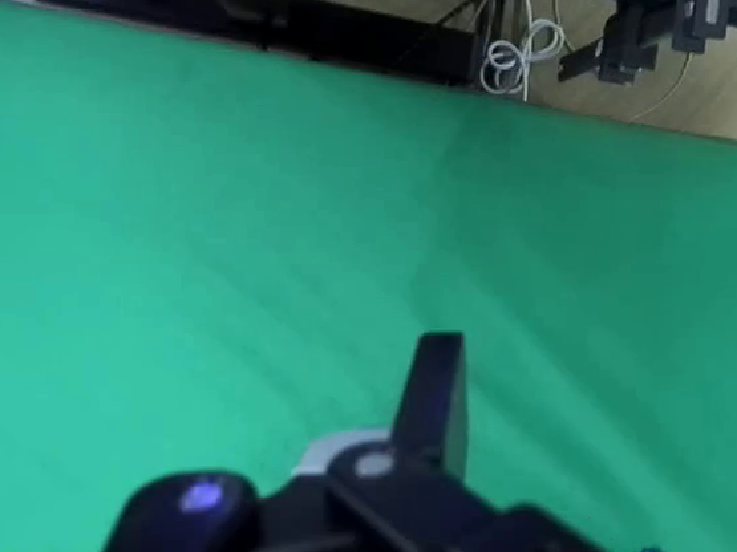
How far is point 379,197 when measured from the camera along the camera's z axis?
0.647 meters

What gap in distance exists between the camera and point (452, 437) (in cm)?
13.3

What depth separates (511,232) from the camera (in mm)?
657

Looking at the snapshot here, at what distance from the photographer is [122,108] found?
62.8 cm

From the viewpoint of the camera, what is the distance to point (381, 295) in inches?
25.72

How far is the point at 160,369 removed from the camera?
0.647 meters

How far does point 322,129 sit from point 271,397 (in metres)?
0.176

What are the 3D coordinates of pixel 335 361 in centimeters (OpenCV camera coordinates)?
(-2.0, 5.6, 65.5)

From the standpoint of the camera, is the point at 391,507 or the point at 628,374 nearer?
the point at 391,507

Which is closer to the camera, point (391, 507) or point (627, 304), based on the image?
point (391, 507)

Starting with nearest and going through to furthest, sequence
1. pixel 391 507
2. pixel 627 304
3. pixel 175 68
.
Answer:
1. pixel 391 507
2. pixel 175 68
3. pixel 627 304

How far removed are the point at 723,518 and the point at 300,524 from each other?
2.142ft

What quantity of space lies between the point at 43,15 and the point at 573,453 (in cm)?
43.8

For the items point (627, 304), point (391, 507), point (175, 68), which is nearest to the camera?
point (391, 507)

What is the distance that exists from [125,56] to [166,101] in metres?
0.035

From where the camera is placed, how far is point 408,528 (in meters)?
0.104

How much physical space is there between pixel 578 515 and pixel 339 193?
282mm

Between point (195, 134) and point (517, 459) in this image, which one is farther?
point (517, 459)

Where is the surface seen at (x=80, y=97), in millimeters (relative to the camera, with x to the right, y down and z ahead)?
(-169, -108, 625)

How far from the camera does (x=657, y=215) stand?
0.665 metres

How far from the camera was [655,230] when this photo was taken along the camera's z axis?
26.23 inches

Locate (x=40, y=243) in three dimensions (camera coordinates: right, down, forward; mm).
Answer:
(-193, -20, 633)

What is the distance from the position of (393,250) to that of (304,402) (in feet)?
0.378
